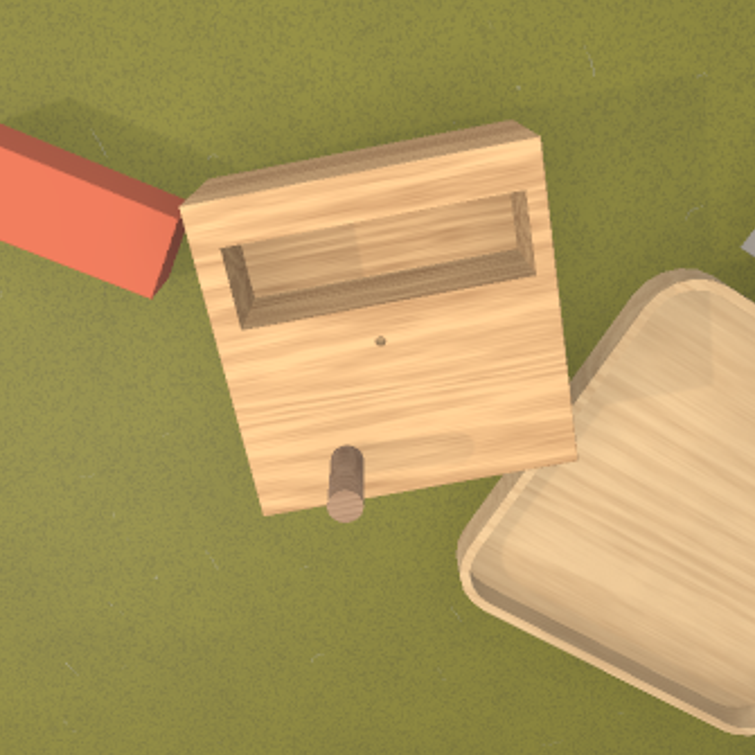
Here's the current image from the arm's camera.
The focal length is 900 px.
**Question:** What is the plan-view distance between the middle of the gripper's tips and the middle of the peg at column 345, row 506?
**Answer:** 10 cm.

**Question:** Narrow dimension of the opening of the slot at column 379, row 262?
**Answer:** 4 cm.

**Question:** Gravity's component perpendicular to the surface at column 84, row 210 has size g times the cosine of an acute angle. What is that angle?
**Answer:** 0 deg.

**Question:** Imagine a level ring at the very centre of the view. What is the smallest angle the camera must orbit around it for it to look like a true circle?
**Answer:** 21 deg.

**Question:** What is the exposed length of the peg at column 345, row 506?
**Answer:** 5 cm.

